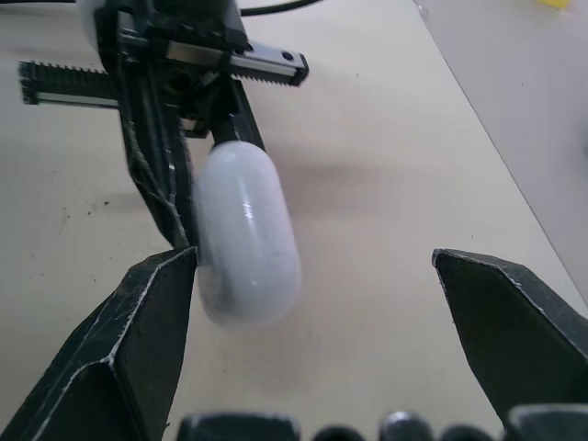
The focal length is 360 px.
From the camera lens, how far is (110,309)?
0.065 metres

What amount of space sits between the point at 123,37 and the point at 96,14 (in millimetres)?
28

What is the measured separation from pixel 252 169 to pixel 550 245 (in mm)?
266

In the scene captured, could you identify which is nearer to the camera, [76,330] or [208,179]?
[76,330]

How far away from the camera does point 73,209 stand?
17.4 cm

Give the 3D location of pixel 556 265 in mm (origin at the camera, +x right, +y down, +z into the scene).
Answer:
(189, 33, 256)

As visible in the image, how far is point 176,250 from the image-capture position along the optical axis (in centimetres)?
9.9

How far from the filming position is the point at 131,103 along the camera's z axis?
4.76 inches

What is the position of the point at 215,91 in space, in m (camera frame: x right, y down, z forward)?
(-0.032, -0.051, 0.142)

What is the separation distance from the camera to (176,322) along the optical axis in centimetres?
8.7

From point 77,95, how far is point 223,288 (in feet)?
0.317

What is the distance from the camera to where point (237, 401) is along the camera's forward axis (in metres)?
0.136

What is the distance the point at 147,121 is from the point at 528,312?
0.115m

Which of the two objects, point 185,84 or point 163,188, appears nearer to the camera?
point 163,188

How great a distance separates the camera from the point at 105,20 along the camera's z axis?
0.422ft

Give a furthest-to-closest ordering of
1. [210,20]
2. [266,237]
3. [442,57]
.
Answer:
[442,57], [210,20], [266,237]

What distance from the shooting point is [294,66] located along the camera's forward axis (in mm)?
151

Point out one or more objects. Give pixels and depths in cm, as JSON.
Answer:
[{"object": "case", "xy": [246, 235], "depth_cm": 9.1}]
